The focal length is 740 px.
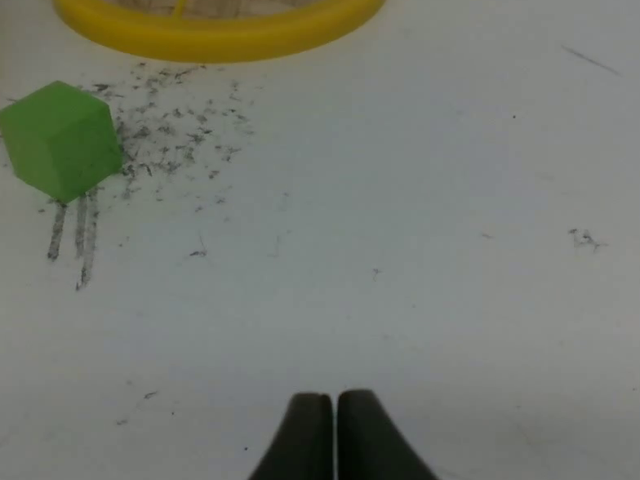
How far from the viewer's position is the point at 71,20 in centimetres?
43.8

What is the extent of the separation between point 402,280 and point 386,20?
0.229 meters

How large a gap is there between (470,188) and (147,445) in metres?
0.184

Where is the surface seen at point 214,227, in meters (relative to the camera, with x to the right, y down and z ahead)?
(-0.045, -0.005, 0.314)

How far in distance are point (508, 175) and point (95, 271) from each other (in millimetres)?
190

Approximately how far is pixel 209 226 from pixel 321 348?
0.082 metres

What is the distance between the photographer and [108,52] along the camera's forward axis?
16.79 inches

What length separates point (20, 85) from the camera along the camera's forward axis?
0.397m

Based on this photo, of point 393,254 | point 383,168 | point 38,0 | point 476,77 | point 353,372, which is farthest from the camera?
point 38,0

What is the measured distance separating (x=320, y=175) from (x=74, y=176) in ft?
0.362

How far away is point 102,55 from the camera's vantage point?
1.389ft

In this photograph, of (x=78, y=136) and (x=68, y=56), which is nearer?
(x=78, y=136)

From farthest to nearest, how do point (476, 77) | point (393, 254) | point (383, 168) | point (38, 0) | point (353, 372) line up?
1. point (38, 0)
2. point (476, 77)
3. point (383, 168)
4. point (393, 254)
5. point (353, 372)

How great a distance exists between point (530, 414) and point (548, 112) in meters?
0.192

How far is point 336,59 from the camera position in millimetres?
426

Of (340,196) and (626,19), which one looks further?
(626,19)

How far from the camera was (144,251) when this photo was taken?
0.302 metres

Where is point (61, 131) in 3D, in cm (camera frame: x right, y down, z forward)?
(-10.8, -4.5, 30.6)

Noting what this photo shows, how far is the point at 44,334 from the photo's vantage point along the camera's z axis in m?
0.268

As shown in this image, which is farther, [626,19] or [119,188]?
[626,19]

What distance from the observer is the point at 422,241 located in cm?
31.0

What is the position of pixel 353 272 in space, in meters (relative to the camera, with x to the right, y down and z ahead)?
(0.014, 0.013, 0.296)

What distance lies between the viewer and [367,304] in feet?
0.930
